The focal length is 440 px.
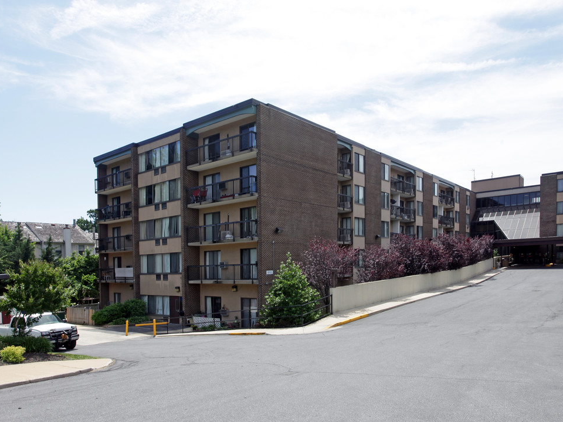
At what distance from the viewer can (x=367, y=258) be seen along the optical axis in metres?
29.7

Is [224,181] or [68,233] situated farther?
[68,233]

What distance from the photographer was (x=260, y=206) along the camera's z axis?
26086 mm

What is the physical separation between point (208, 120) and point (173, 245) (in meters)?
9.41

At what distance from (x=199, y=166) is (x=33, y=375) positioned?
19398mm

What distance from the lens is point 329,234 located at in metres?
31.6

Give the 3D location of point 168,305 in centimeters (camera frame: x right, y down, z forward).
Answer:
(-844, 700, 3252)

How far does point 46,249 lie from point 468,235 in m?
54.9

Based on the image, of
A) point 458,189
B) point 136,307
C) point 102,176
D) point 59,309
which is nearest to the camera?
point 59,309

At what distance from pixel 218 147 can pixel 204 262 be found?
811 cm

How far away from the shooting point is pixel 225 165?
29.9 m

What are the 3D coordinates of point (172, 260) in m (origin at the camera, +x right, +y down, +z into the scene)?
(-7.97, 3.63, 32.05)

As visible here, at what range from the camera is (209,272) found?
98.2 feet

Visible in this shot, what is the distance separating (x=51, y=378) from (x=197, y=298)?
19.2 m

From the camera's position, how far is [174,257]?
3199cm

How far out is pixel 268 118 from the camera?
27051mm

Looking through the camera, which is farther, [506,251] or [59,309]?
[506,251]

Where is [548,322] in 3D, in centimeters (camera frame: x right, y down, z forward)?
(1127, 469, 1836)

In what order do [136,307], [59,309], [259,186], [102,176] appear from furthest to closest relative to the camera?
[102,176], [136,307], [259,186], [59,309]

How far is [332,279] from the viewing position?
26.0m

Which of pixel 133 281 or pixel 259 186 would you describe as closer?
pixel 259 186

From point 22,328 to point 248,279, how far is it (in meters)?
12.9

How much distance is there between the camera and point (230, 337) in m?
20.9
